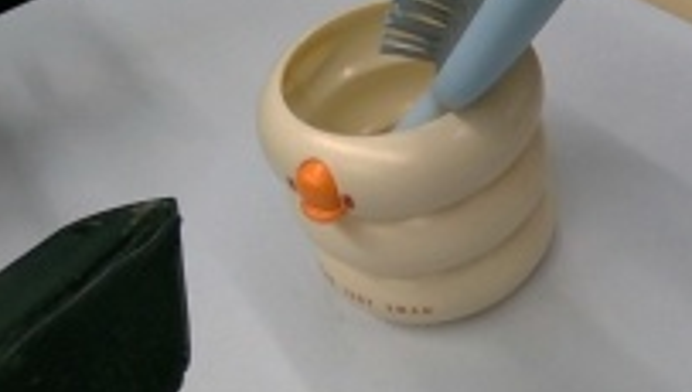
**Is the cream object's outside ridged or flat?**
Ridged

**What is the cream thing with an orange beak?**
A round cup or holder

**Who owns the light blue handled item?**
Can't tell from the photo

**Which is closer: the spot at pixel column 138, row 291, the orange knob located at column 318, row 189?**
The nearer one is the spot at pixel column 138, row 291.

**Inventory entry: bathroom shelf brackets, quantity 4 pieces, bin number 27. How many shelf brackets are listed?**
4 pieces

